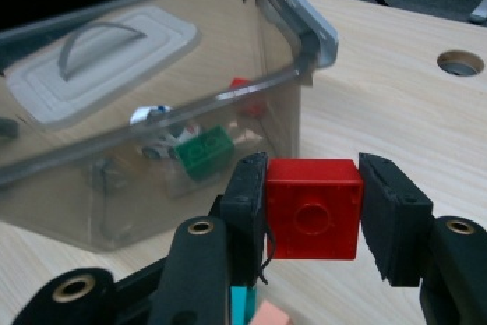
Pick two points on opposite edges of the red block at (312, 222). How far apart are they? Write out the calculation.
Actual size: about 3.4 cm
Endpoints: (312, 258), (314, 159)
Size in pixels = sqrt((314 - 312)^2 + (258 - 159)^2) = 99 px
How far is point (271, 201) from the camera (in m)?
0.094
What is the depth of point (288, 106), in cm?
19.6
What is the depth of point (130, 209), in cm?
21.0
